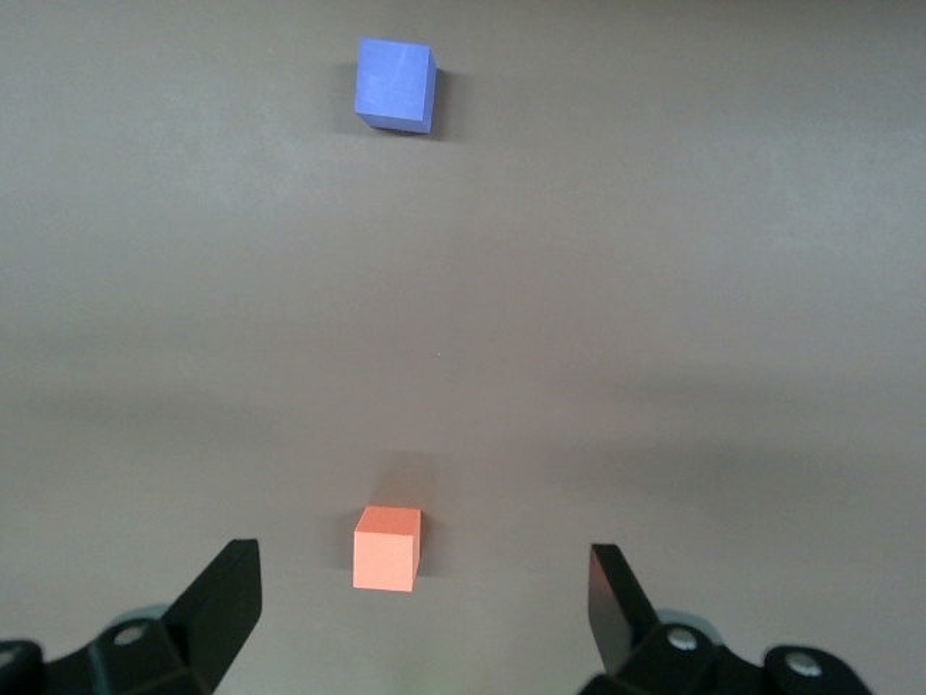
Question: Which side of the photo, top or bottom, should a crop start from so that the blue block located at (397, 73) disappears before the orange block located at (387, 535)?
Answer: Top

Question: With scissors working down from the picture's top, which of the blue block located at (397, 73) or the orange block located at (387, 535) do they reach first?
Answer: The blue block

